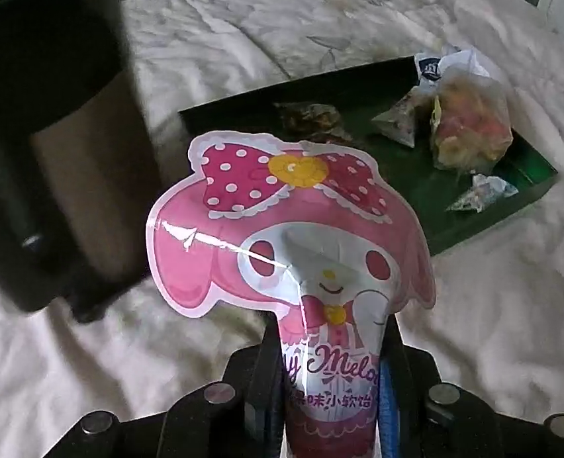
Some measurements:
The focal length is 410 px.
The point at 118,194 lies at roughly 25 cm from the camera.
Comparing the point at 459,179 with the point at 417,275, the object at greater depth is the point at 459,179.
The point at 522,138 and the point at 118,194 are 37 cm apart.
